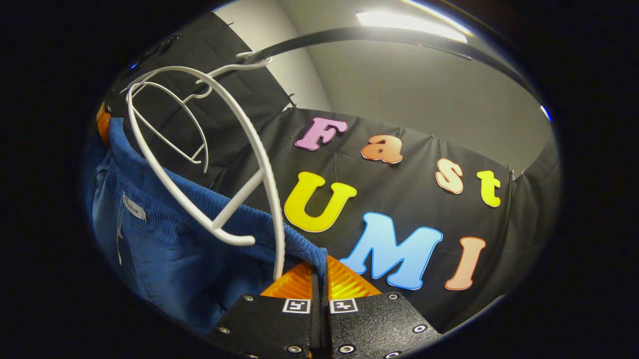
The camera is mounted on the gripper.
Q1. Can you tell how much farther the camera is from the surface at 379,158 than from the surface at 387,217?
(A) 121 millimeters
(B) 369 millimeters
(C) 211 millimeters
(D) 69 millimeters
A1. C

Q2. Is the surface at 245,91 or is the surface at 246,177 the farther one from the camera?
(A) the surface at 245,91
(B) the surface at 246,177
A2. A

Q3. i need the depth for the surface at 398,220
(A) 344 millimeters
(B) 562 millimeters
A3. B

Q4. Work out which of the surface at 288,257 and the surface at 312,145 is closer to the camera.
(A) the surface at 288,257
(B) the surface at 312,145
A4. A

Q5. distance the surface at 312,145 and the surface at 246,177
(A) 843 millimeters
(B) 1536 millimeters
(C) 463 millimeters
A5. C

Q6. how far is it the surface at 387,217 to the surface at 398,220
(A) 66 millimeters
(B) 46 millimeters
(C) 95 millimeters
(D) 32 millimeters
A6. B

